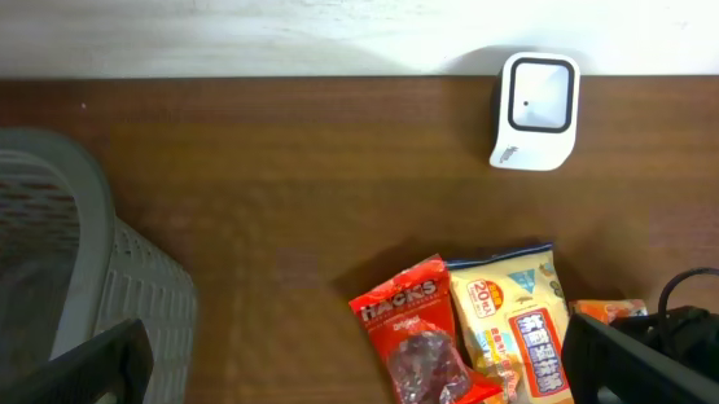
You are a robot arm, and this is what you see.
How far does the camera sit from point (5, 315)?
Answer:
~47.1 centimetres.
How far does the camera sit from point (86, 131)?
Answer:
~57.1 centimetres.
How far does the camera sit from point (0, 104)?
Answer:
~58.5 centimetres.
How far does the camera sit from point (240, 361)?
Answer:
~48.0 centimetres.
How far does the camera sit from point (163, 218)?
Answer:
~53.3 centimetres.
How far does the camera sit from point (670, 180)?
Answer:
~54.1 centimetres.
